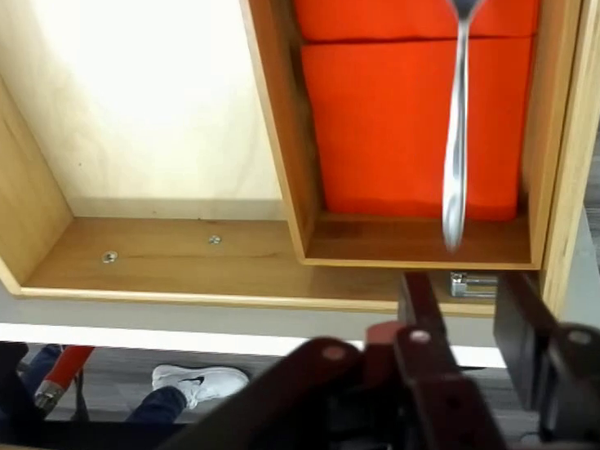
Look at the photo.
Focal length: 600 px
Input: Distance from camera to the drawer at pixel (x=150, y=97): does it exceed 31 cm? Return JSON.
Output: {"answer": true}
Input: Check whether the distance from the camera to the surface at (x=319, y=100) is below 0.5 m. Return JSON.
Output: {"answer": true}
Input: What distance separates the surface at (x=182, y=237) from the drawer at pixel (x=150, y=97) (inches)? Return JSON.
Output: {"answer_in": 4}
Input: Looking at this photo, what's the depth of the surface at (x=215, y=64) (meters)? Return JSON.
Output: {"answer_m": 0.39}
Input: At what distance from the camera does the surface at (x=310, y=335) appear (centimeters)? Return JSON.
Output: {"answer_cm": 38}
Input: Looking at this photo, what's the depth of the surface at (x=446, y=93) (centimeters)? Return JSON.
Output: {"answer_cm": 35}
